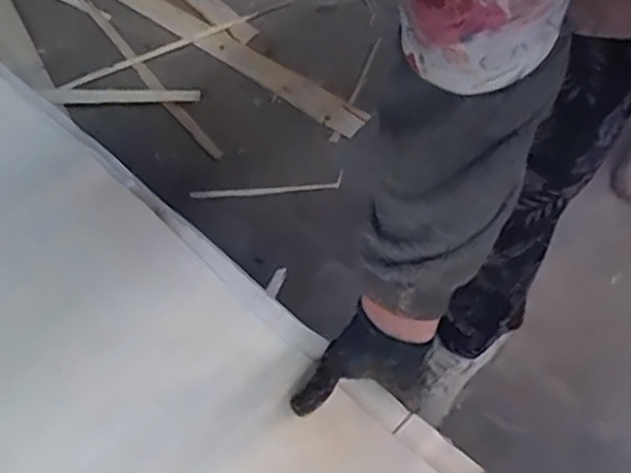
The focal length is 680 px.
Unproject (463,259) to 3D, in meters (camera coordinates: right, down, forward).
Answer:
(0.104, 0.015, 0.491)

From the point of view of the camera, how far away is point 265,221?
1.049 meters

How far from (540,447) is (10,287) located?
0.674 m

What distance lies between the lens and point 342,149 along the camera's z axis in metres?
1.149

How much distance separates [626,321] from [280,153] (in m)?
0.587

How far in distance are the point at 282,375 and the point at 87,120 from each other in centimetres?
67.7

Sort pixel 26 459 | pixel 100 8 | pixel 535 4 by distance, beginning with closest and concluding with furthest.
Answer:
pixel 535 4
pixel 26 459
pixel 100 8

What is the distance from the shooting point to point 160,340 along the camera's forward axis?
754 mm

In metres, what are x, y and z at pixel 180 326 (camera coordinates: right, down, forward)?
(-0.155, 0.101, 0.768)

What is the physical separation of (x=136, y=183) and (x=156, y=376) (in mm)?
234

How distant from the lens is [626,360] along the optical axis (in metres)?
0.977

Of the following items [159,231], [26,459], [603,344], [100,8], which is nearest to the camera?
[26,459]

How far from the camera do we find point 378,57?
1260 mm

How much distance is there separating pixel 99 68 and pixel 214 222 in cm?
39.2

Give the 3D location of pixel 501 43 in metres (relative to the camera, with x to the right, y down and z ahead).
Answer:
(0.091, -0.096, 0.335)

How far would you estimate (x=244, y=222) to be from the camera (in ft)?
3.440

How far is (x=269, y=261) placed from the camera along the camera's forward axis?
1004 millimetres

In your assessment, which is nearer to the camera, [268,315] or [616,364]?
[268,315]

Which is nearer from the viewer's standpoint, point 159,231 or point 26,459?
point 26,459

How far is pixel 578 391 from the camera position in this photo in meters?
0.946

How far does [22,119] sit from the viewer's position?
0.818 metres

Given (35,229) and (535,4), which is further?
(35,229)

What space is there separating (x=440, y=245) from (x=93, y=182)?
0.479m
